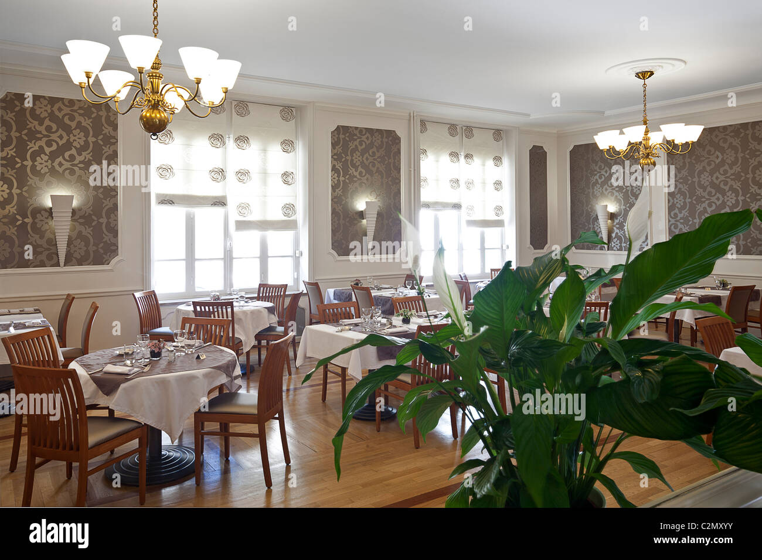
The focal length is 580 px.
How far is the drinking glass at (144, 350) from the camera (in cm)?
396.5
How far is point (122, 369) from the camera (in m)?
3.52
